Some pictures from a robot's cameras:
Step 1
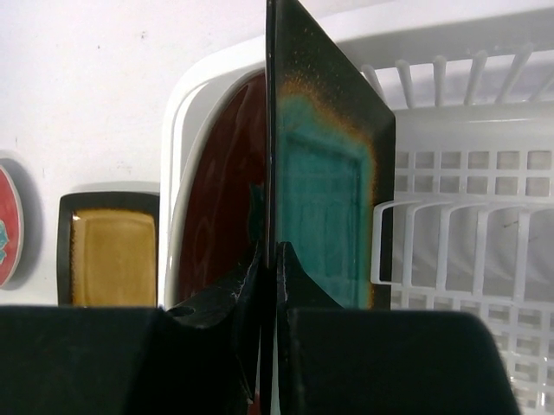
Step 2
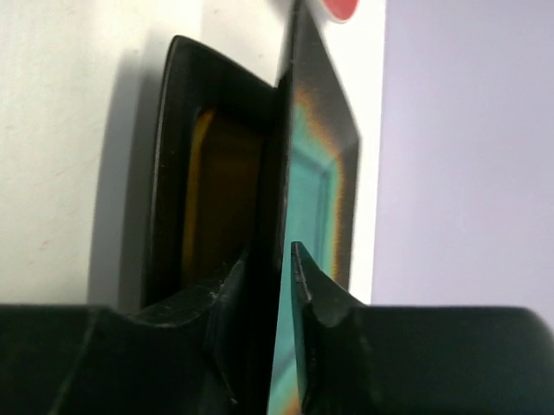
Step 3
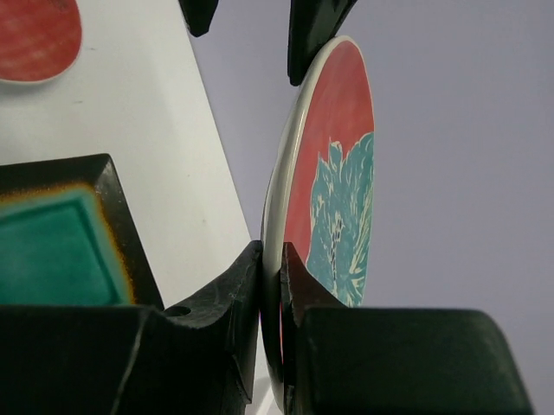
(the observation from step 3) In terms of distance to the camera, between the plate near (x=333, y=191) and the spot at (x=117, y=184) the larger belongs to the spot at (x=117, y=184).
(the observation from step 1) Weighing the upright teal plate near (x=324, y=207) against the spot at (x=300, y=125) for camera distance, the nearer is the spot at (x=300, y=125).
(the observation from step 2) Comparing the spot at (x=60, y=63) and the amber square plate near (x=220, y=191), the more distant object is the amber square plate near (x=220, y=191).
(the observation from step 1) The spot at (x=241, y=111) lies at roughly 5.9 inches from the camera.
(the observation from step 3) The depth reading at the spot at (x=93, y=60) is 17.0 inches.
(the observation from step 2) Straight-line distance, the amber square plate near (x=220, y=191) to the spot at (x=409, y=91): 21.1 inches.
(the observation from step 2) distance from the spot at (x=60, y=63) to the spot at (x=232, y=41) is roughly 4.1 inches
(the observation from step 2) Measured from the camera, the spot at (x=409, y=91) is 23.4 inches away.
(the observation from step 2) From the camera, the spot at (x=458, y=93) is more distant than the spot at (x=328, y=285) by 18.4 inches.
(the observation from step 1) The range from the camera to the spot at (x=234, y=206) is 6.1 inches.
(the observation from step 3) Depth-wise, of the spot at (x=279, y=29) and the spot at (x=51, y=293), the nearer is the spot at (x=51, y=293).
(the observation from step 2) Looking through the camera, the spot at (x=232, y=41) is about 7.4 inches away.
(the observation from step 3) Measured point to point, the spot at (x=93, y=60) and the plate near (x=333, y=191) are 15.3 inches apart.
